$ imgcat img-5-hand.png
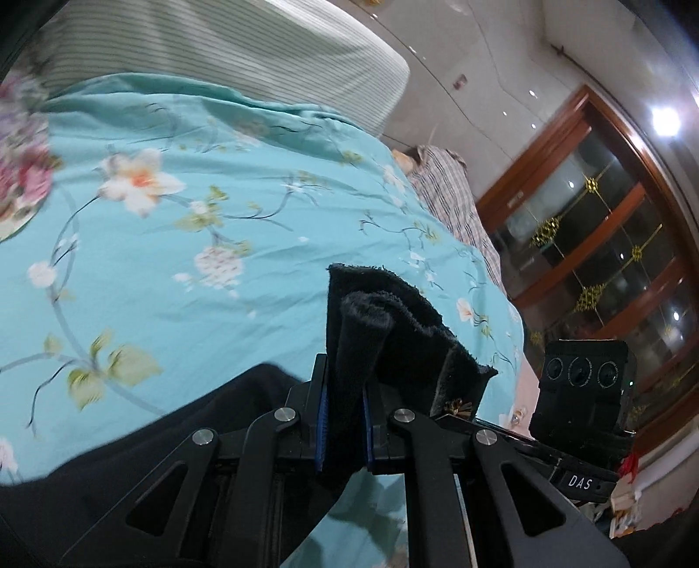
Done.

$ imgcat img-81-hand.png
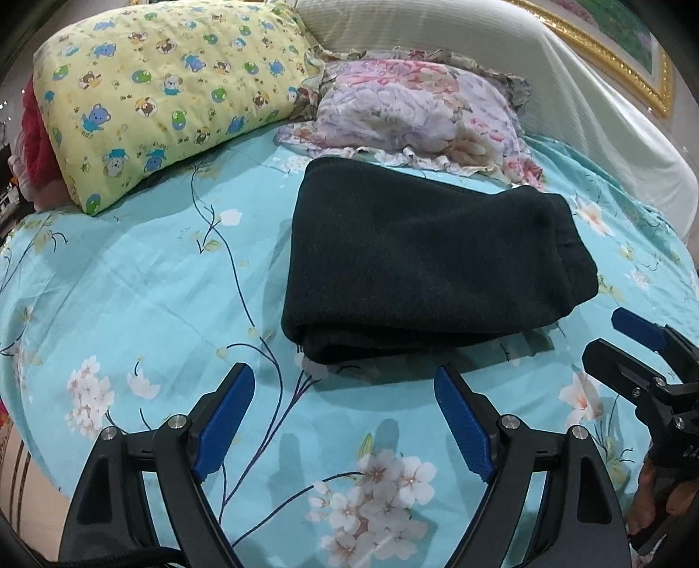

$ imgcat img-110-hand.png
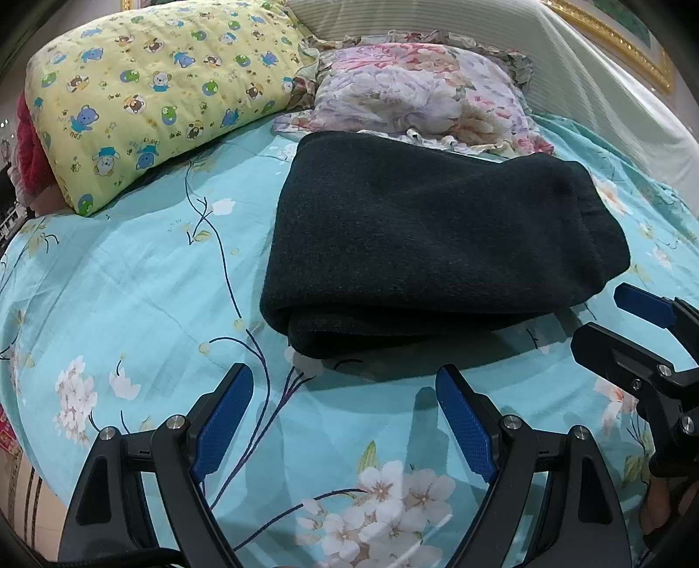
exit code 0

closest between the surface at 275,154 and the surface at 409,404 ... the surface at 409,404
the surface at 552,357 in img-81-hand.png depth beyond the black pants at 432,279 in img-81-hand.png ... 2.8cm
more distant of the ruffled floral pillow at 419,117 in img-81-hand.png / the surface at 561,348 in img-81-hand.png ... the ruffled floral pillow at 419,117 in img-81-hand.png
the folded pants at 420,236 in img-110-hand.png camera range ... 11.6cm
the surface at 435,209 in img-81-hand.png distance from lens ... 18.3cm
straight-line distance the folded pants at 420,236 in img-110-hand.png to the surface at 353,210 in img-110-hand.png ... 3.3cm
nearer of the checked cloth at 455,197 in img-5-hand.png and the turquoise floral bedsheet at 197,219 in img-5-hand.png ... the turquoise floral bedsheet
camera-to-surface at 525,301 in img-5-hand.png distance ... 183.4cm
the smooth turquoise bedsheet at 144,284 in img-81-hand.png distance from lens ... 18.3cm
